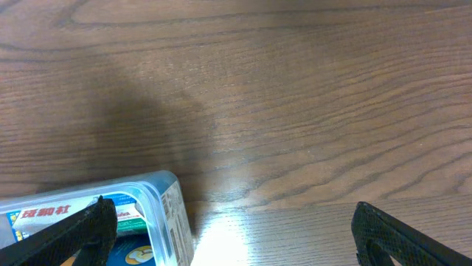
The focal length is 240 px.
How far forward until the jaws are level with the container seen at (x=144, y=194)? (Unit: mm) approximately 77 mm
Identify whether the container seen at (x=144, y=194) is left or right of the gripper in the image. left
